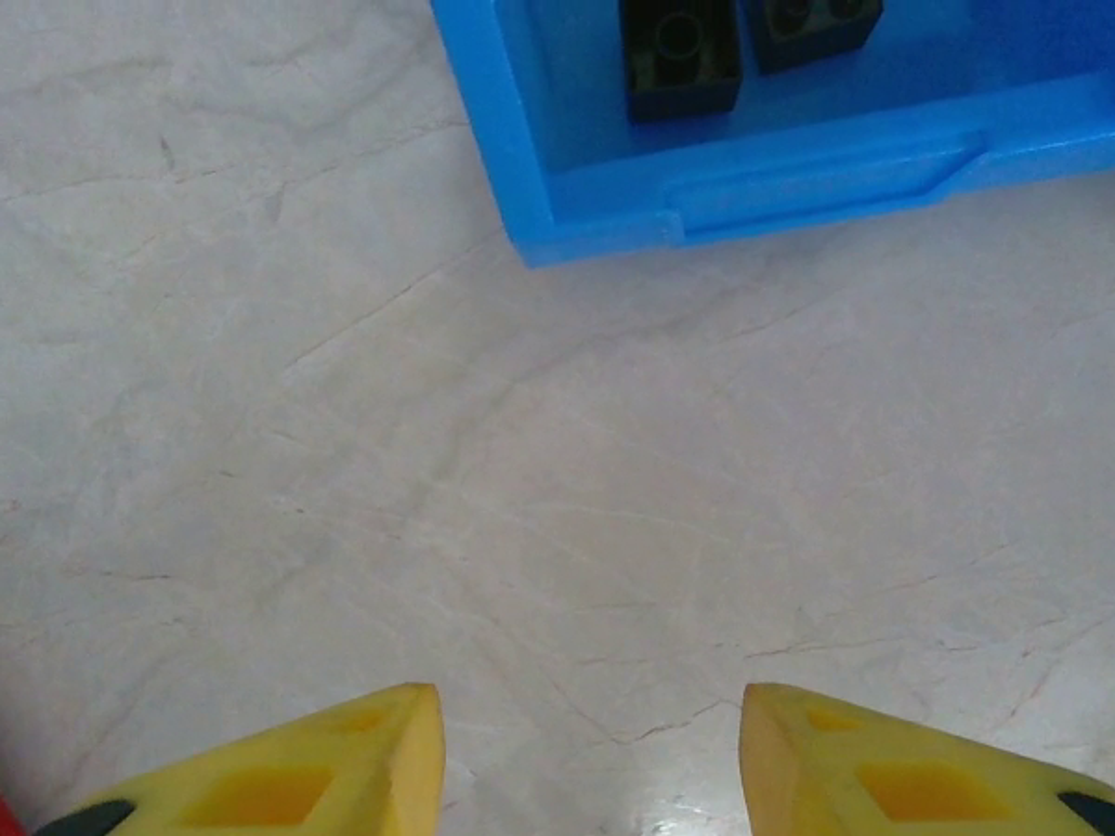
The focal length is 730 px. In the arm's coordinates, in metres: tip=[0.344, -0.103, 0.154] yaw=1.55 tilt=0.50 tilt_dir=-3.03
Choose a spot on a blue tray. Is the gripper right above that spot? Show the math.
Blue tray: at (762, 168)
Spot straight below the gripper: (617, 577)
Offset right in the image ~ 0.036 m
Offset up in the image ~ 0.103 m
Image right, in the arm's axes = (cos(yaw), sin(yaw)) = (cos(1.55), sin(1.55)) = (0.021, 1.000)
Image up, in the arm's axes = (-sin(yaw), cos(yaw)) = (-1.000, 0.021)
Move = offset right * image right + offset up * image up = 0.036 * (0.021, 1.000) + 0.103 * (-1.000, 0.021) = (-0.102, 0.038) m
New position = tip + move = (0.344, -0.103) + (-0.102, 0.038) = (0.242, -0.065) m
Length of the move = sqrt((-0.102)**2 + 0.038**2) = 0.109 m
Lined up (within 0.02 m)? 0.109 >= 0.02, so no
